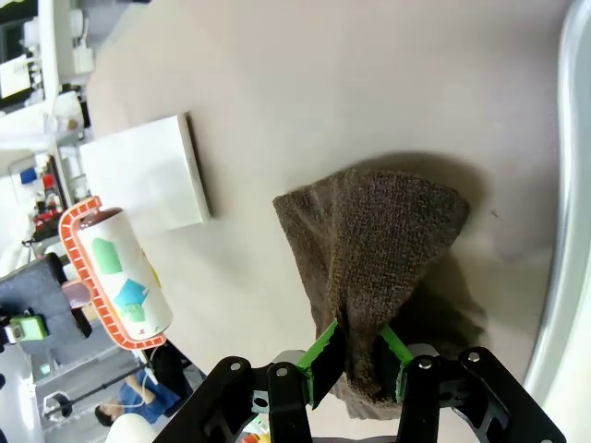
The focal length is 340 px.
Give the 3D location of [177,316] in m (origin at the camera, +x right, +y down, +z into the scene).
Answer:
(-0.199, 0.149, 0.561)

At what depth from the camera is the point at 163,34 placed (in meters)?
0.27

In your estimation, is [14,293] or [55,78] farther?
[55,78]

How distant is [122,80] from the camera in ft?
1.28

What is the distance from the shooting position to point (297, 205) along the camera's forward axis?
20.0 centimetres

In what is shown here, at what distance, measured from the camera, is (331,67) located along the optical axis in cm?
16.4

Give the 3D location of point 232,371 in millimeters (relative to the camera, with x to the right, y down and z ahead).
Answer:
(-18, 43, 98)

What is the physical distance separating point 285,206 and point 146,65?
257mm

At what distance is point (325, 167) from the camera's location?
194 mm

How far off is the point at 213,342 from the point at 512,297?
41.7 cm

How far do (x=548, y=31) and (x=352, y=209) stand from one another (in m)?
0.11

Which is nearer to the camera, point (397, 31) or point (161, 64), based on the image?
point (397, 31)

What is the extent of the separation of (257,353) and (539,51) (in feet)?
1.21

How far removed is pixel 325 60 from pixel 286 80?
0.107 feet

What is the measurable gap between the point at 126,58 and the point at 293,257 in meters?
0.34

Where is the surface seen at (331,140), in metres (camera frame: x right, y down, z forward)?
(0.023, -0.051, 0.183)

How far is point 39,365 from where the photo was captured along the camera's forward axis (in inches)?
154.39

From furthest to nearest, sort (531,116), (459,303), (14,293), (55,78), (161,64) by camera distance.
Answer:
1. (55,78)
2. (161,64)
3. (14,293)
4. (459,303)
5. (531,116)

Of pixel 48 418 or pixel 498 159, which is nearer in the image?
pixel 498 159

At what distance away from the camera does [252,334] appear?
0.35m

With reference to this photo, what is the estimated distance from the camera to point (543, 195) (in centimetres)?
11.0

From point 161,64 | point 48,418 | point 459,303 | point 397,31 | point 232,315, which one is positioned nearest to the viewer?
point 397,31

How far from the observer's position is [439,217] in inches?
4.48
